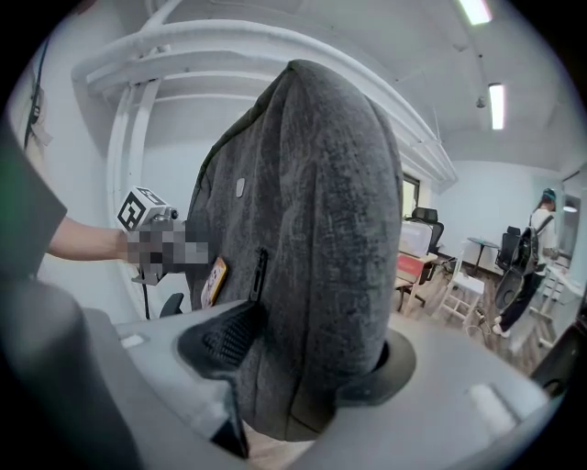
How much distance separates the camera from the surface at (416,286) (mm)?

1048 mm

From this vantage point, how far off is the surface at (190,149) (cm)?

71.8 cm

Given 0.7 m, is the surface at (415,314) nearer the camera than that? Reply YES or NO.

NO

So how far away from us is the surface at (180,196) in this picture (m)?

0.770 m

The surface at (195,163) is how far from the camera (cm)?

76.1 cm

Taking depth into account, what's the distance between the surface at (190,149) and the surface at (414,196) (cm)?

377.1 cm

